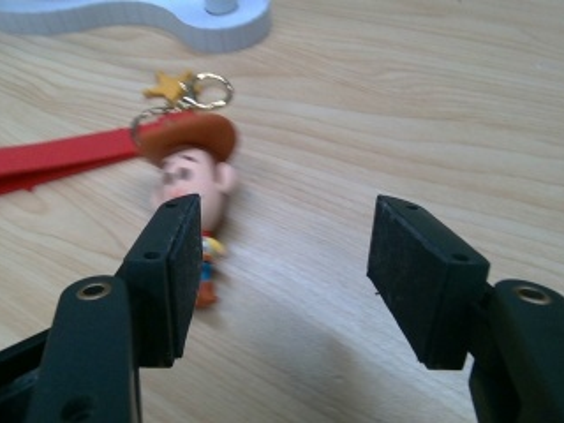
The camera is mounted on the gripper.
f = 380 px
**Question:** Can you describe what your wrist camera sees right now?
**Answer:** A small cowboy figure keychain with a brown hat lies on a light wood-grain surface, with a red strap and a yellow star charm attached. My two black gripper fingers are in the foreground, and part of a pale blue-grey object shows at the top edge.

**Question:** Which sits in front relative to the camera, the star at (170, 87) or the flat red strap at (41, 163)?
**Answer:** the flat red strap

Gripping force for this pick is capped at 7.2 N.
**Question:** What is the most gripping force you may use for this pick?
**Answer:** 7.2 N

**Question:** how far away is the brown hat at (191, 136) from the camera in this shot
Give it in inches.
**Answer:** ~5.6 inches

**Question:** What's the camera's distance to point (450, 164) (inches)?
**Answer:** ~6.9 inches

**Question:** Can you tell how far point (485, 358) is from the camera (inches)?
**Answer:** ~2.8 inches

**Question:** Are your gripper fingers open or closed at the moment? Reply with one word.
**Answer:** Open

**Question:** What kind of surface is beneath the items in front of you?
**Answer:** A light wood-grain surface

